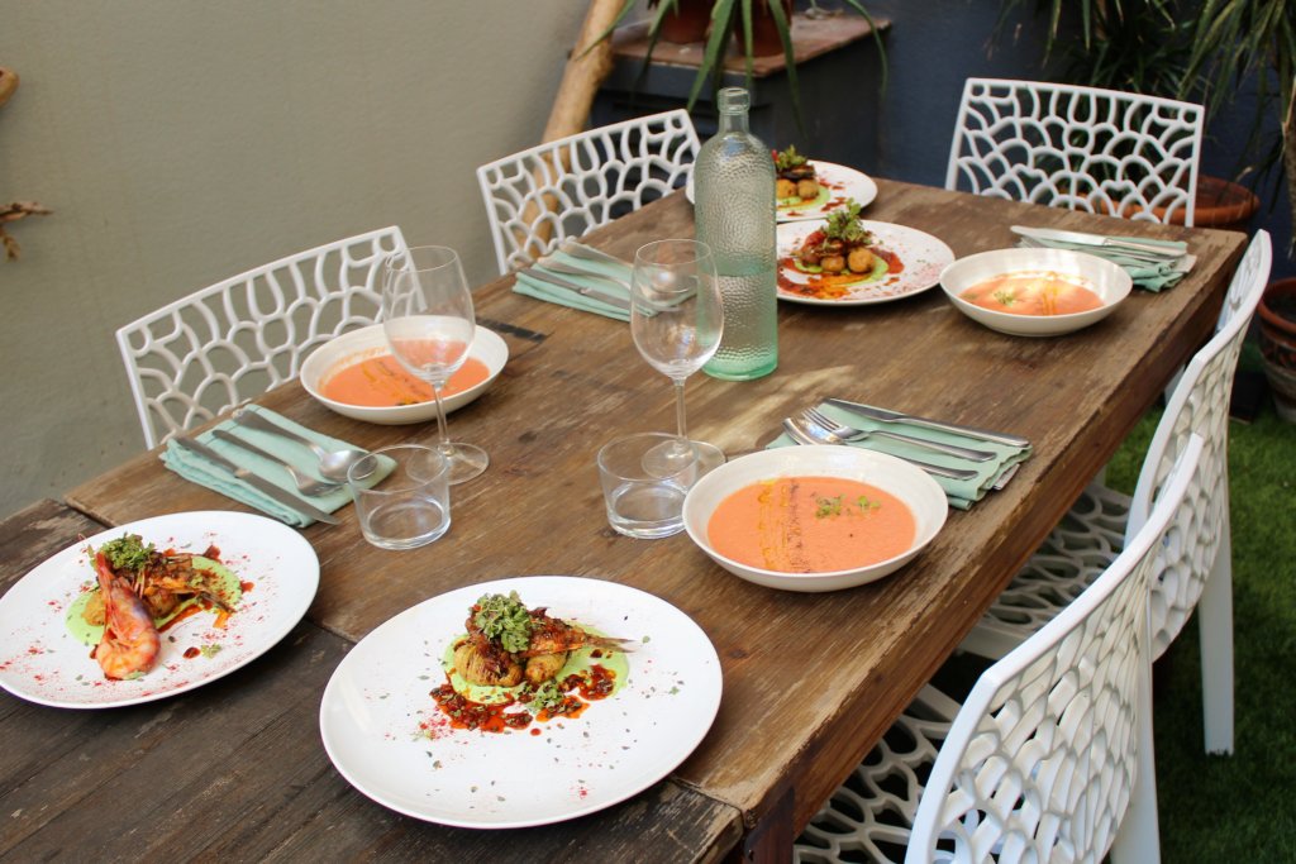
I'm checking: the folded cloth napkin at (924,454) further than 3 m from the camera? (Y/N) N
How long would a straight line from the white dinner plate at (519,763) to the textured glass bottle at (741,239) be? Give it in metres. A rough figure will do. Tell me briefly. Best guess: 0.6 m.
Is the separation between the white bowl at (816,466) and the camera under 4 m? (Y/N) Y
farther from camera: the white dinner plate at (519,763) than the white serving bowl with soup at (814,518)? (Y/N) N
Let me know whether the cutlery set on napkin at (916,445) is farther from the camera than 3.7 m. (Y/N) N
